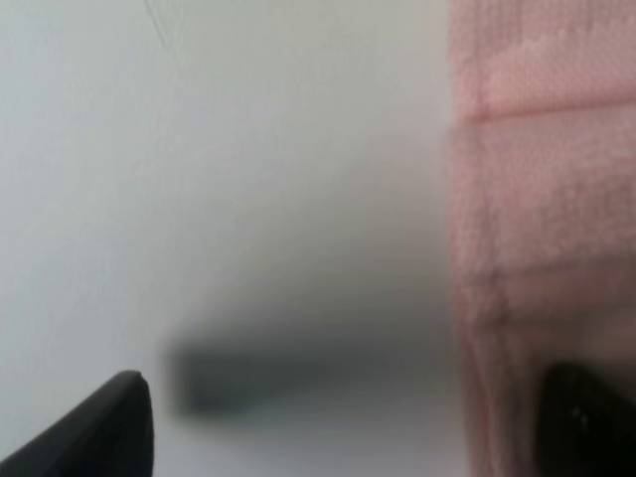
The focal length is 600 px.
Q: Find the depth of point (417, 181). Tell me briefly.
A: Around 4.4 inches.
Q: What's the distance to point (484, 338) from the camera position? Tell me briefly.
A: Roughly 4.7 inches.
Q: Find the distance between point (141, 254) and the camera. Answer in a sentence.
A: The depth is 4.8 inches.
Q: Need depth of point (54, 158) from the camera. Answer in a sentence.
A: It's 4.6 inches away.
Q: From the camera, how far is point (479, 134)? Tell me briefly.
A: 4.3 inches from the camera.
